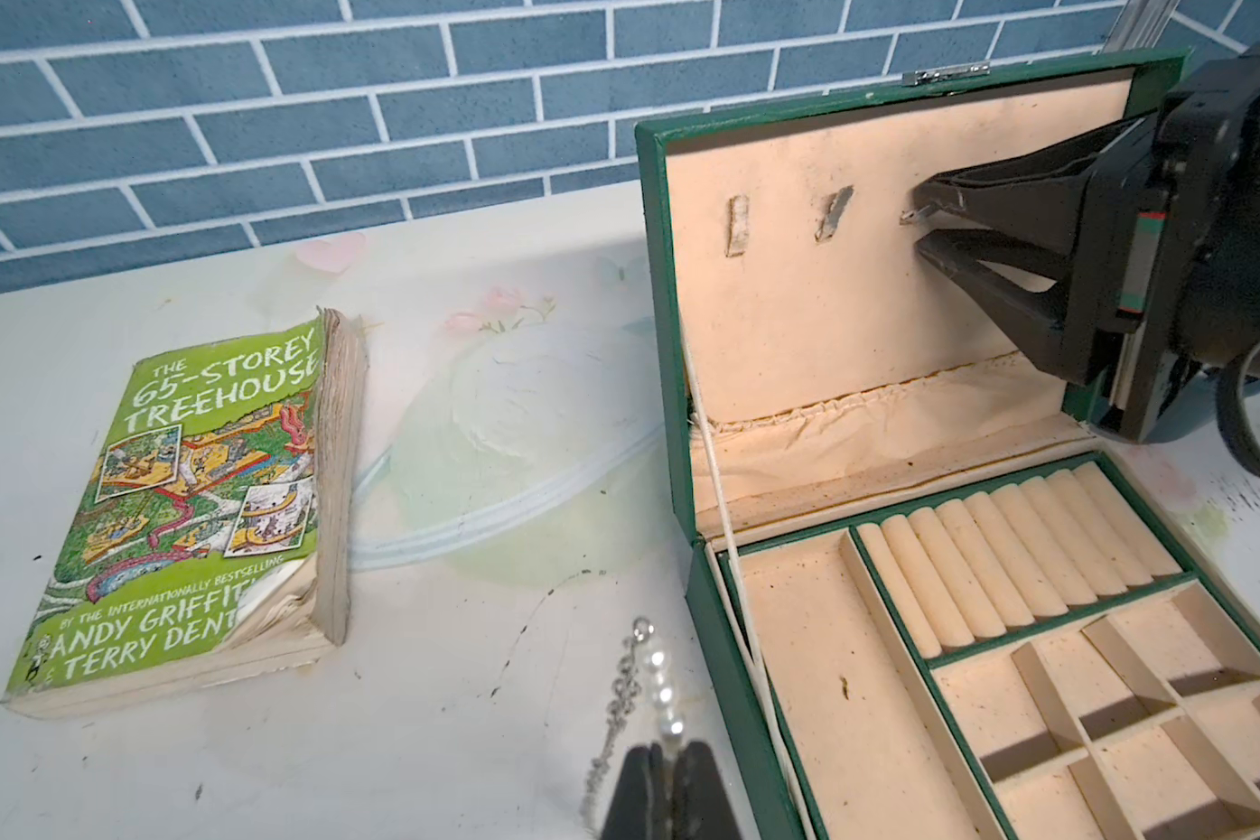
To put the paperback dead centre, is aiming the camera a bit more to the left the correct fix?
A) yes B) no

A

To find the raised lid in the image after spotting the paperback, should I look right or left?
A) left B) right

B

Were the photo printed and hung upside down on a wall, which of the hook or the paperback would be seen nearer the floor?
A) the paperback B) the hook

B

Suppose two copies of the hook slid sideways at the same speed in opposite directions. Which way, left or right, is the one that exits the photo first going?
A) right B) left

A

